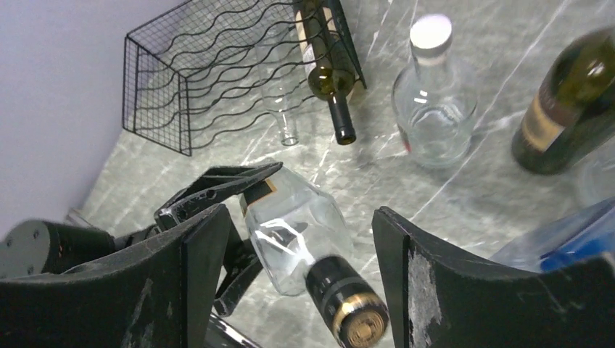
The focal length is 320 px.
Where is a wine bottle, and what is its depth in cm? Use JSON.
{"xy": [329, 68], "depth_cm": 47.4}
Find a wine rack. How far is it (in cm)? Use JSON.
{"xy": [193, 83], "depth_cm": 68.1}
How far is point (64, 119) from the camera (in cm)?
64.1
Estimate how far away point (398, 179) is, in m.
0.46
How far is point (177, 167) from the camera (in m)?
0.63
